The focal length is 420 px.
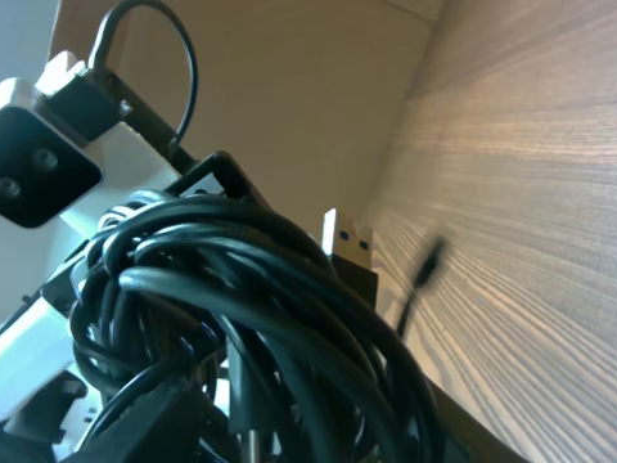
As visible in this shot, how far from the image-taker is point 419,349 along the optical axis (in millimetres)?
513

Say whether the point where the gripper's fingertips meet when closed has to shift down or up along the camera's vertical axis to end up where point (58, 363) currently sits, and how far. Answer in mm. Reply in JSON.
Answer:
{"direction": "down", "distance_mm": 72}

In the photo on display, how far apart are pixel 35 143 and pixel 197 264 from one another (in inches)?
3.69

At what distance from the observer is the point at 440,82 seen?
72.5 centimetres

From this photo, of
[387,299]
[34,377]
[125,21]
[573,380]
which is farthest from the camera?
[125,21]

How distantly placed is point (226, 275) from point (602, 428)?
0.295m

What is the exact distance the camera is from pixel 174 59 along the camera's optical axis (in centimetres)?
86.2

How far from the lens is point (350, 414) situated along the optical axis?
0.085 m

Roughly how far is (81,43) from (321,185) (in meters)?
0.583

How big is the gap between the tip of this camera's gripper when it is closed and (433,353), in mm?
427

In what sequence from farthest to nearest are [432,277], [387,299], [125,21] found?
[125,21]
[387,299]
[432,277]

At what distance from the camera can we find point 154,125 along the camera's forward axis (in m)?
0.236

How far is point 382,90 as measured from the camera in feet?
2.869

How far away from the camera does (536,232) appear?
0.381 meters

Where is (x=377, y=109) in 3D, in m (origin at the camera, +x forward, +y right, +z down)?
(0.883, 0.145, -0.257)

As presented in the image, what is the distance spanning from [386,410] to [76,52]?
1010 millimetres

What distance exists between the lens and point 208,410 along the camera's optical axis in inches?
2.88

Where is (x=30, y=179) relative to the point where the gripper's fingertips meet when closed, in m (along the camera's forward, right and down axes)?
(0.054, -0.099, -0.054)

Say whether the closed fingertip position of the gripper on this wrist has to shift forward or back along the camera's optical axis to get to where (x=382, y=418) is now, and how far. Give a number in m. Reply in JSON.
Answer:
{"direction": "back", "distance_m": 0.019}

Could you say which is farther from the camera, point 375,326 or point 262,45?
point 262,45

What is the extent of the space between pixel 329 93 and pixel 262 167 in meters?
0.211

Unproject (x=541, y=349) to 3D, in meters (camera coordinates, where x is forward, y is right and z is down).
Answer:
(0.333, 0.185, 0.094)

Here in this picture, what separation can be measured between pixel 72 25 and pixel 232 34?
1.081 feet

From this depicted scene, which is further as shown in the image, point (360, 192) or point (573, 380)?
point (360, 192)

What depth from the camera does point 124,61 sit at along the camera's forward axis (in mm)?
859

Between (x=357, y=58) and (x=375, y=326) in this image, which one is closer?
(x=375, y=326)

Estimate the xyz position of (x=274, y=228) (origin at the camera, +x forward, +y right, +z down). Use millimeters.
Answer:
(94, -8, -1)
